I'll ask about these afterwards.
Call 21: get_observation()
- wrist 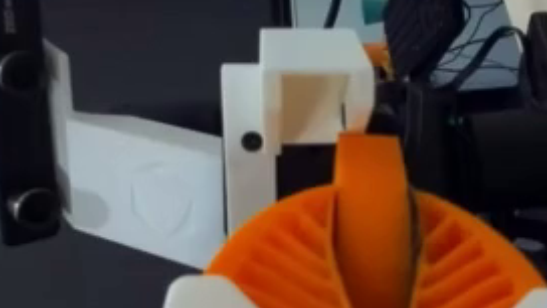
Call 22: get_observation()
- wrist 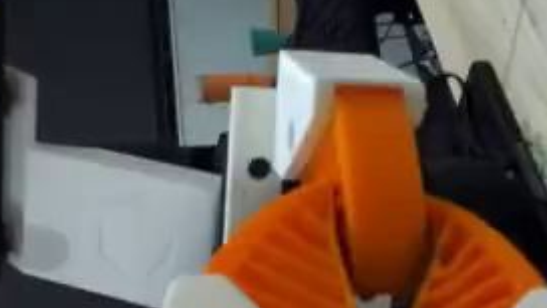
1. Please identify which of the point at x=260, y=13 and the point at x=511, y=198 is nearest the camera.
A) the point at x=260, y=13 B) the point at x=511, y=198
B
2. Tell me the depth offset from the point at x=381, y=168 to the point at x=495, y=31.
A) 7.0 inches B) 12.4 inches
B
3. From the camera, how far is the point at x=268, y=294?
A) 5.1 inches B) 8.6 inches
A
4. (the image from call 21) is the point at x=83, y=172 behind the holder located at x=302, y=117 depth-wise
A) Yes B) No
A
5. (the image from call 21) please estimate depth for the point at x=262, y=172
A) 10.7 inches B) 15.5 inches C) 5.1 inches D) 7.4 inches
A
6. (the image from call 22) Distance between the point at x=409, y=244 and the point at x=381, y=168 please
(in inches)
0.7 inches
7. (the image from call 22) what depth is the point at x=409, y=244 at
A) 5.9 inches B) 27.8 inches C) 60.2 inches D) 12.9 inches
A
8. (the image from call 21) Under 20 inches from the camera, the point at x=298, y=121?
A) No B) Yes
B
